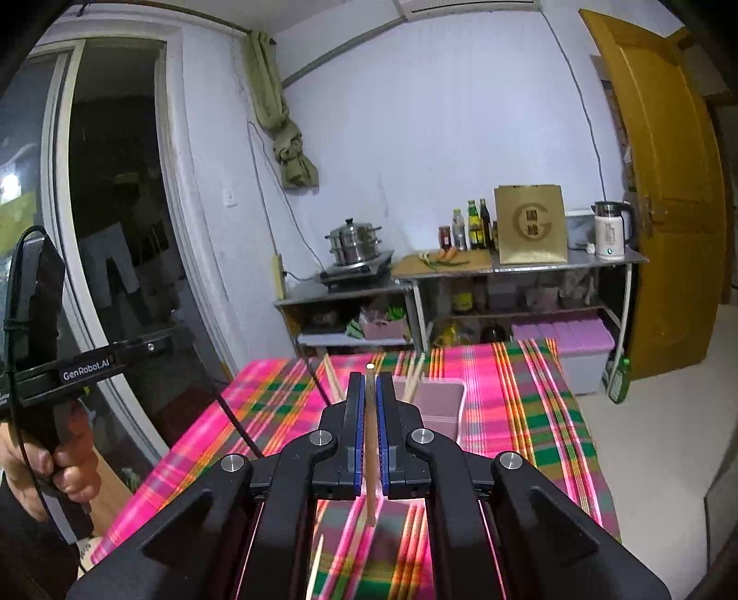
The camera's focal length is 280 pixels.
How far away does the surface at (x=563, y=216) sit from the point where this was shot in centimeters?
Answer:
86.5cm.
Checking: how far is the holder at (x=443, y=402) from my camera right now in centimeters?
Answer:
33.0cm.
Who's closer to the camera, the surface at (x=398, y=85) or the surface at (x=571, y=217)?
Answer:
The surface at (x=571, y=217).
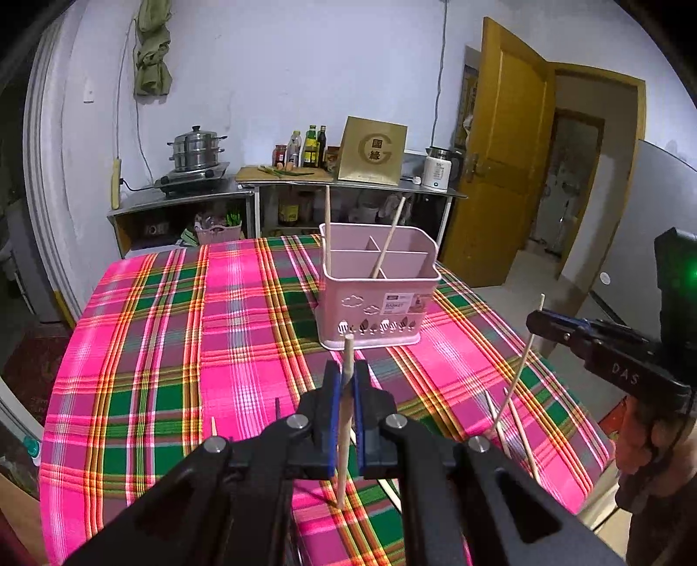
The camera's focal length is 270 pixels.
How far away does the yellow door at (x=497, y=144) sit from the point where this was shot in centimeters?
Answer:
124.2cm.
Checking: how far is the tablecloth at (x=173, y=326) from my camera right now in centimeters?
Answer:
34.3cm.
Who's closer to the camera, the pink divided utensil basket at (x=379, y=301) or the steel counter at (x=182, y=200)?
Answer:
The pink divided utensil basket.
